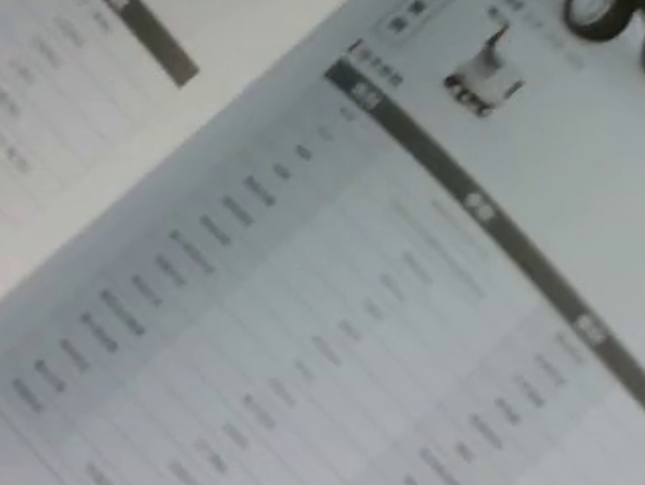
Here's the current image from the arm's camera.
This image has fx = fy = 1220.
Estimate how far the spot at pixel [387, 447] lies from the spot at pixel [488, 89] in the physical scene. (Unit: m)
0.103 m
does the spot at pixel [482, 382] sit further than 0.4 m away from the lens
No
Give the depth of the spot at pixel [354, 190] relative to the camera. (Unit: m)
0.340 m
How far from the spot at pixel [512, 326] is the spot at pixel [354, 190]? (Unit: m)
0.058 m
